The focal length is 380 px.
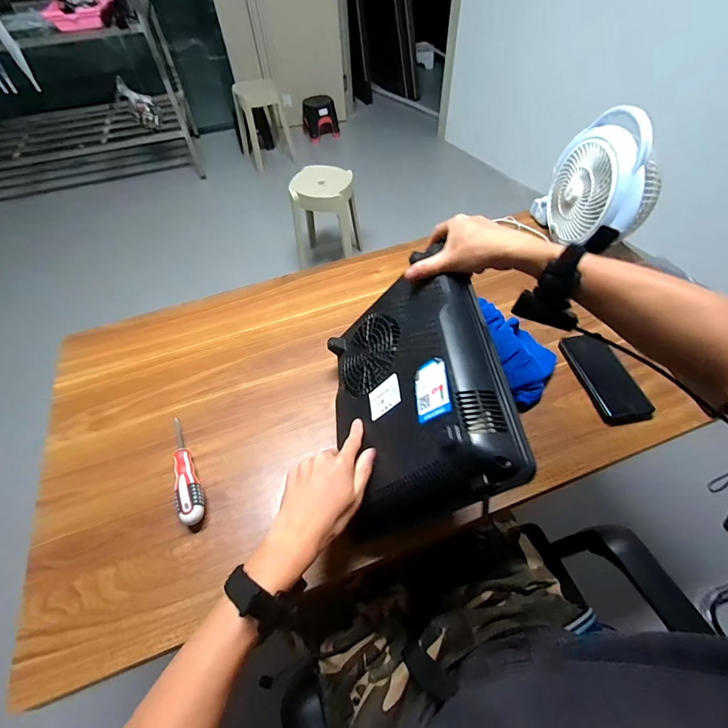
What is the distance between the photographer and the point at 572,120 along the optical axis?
1.616 meters

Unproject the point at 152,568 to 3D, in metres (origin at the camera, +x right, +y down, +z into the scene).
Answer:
(-0.281, 0.272, 0.505)

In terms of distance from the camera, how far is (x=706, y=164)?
84.2 centimetres

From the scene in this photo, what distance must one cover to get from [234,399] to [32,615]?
364 mm

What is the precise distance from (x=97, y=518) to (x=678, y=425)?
87.6cm

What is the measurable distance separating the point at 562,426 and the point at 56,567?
751mm

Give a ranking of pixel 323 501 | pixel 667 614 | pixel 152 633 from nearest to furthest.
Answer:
pixel 323 501
pixel 152 633
pixel 667 614

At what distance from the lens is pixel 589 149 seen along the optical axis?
73.4 cm

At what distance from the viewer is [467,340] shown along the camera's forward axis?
16.92 inches

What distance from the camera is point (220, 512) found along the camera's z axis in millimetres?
540

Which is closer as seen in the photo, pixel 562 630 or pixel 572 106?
pixel 562 630

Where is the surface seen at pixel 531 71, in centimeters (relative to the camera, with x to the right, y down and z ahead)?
(74.2, -129.9, 168.3)

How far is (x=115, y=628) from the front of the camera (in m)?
0.462

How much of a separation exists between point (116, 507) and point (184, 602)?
17.3cm

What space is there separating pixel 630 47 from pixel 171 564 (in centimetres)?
170.0

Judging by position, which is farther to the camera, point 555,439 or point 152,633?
point 555,439

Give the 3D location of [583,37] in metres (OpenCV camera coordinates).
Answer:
(0.782, -1.164, 1.353)

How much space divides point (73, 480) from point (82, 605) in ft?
0.586

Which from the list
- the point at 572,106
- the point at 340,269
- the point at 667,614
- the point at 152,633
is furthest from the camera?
the point at 572,106

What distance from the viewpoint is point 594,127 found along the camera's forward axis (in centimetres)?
74.8

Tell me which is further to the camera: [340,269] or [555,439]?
[340,269]

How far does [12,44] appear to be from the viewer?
72.47 inches

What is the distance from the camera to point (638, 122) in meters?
0.652
